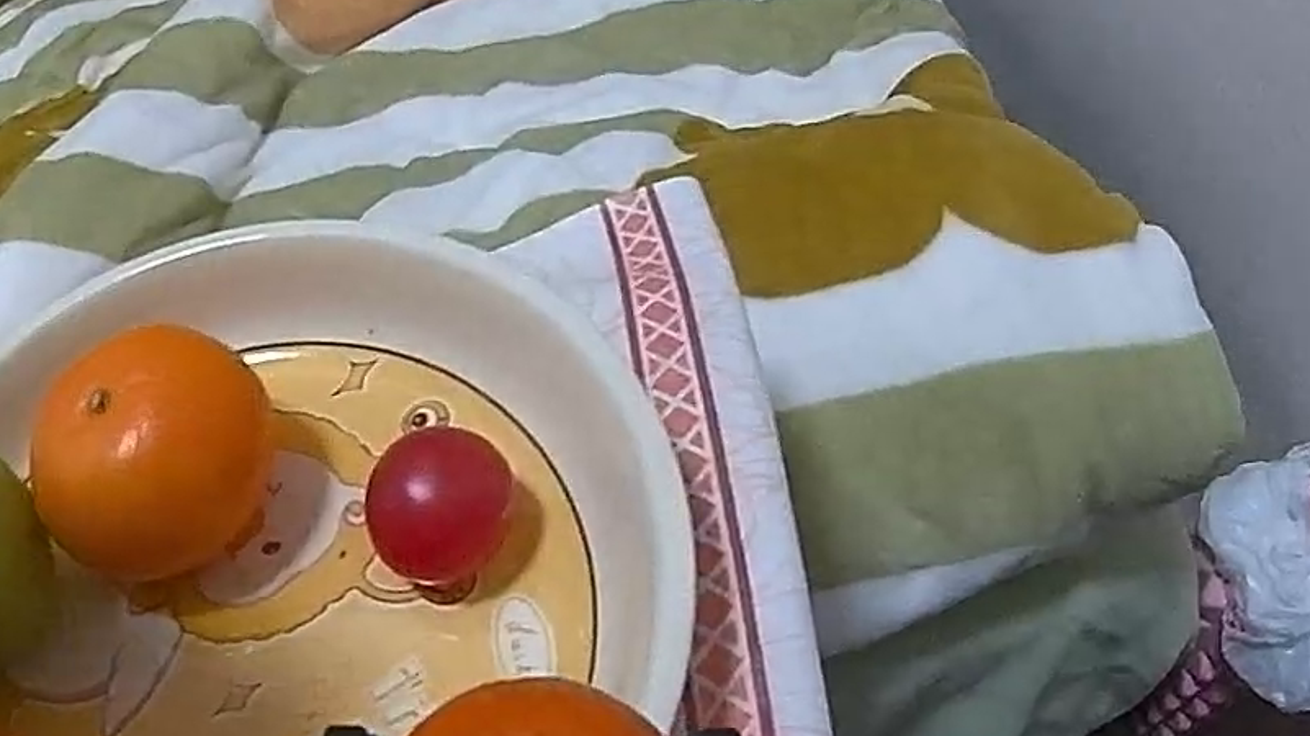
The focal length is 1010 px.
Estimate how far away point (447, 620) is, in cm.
21.5
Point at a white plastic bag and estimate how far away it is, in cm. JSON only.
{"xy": [1305, 534], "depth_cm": 46.2}
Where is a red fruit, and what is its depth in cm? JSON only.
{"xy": [442, 481], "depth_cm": 20.3}
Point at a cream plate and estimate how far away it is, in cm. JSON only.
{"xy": [179, 704], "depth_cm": 21.3}
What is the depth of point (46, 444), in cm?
20.4
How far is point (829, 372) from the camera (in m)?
0.379
